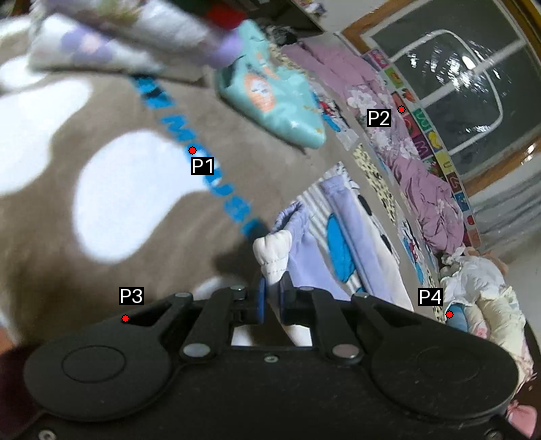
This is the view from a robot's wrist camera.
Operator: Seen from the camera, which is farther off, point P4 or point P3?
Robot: Point P4
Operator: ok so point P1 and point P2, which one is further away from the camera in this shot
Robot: Point P2
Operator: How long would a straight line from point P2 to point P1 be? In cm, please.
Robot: About 173 cm
